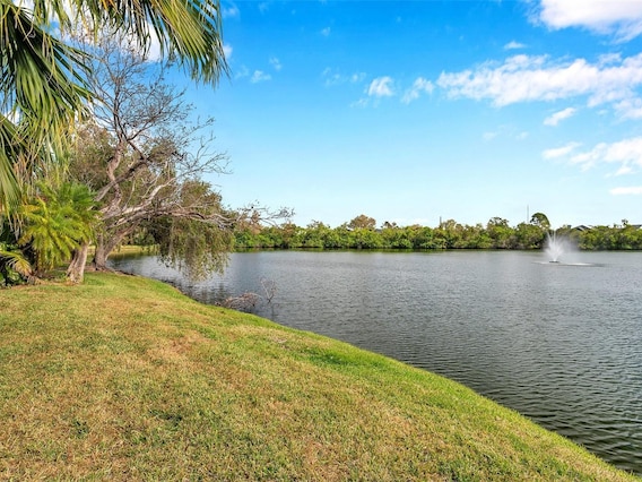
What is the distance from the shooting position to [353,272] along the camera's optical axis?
44.5 meters

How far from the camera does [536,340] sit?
642 inches

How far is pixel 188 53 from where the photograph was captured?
4.22 meters

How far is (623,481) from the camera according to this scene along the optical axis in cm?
554

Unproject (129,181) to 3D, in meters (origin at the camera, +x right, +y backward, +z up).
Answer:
(-10.35, -22.76, 3.20)

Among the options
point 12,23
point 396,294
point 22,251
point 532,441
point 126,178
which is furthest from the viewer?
point 396,294

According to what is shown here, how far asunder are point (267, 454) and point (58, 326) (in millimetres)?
6013

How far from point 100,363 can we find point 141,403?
159 cm

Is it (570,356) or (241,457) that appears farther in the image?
(570,356)

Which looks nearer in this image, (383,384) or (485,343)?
(383,384)

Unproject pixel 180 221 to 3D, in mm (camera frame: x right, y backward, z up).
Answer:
(-8099, -24233, 1135)

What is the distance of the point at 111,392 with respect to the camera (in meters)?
5.82

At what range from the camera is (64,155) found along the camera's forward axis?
554 centimetres

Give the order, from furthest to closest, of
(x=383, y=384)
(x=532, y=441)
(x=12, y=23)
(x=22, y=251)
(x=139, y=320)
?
(x=22, y=251) > (x=139, y=320) > (x=383, y=384) > (x=532, y=441) > (x=12, y=23)

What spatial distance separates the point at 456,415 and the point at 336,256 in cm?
7251

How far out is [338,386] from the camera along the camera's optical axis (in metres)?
7.06

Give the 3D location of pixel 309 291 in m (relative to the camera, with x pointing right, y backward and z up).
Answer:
(-0.82, -29.24, -3.50)

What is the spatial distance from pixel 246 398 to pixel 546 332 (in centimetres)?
1569

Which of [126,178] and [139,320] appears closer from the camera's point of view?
[139,320]

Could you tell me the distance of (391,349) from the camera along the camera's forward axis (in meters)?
14.9

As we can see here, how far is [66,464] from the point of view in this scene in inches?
169

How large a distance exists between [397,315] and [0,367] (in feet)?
56.2

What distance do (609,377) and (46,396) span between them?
14003 millimetres
